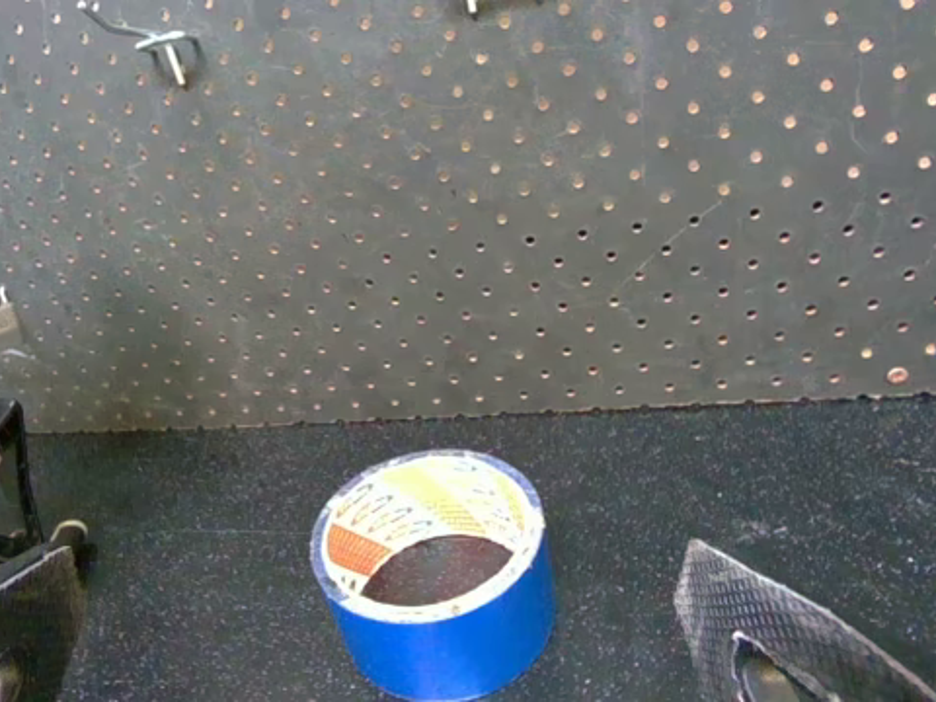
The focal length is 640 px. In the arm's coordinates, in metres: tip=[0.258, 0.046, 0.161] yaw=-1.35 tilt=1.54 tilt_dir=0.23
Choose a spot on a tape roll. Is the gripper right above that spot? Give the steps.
Tape roll: pixel (431, 574)
Spot straight below the gripper: below the image
Offset right in the image ≈ -0.014 m
Offset up in the image ≈ 0.131 m
Image right, in the arm's axes = (cos(yaw), sin(yaw)) = (cos(-1.35), sin(-1.35)) = (0.219, -0.976)
Image up, in the arm's axes = (-sin(yaw), cos(yaw)) = (0.976, 0.219)
Move = offset right · image right + offset up · image up = -0.014 · (0.219, -0.976) + 0.131 · (0.976, 0.219) = (0.125, 0.042) m
Goal = tip + move = (0.258, 0.046) + (0.125, 0.042) = (0.383, 0.088) m
Length of the move = √(0.125² + 0.042²) = 0.132 m
Lined up (within 0.02 m)? 0.132 ≥ 0.02, so no
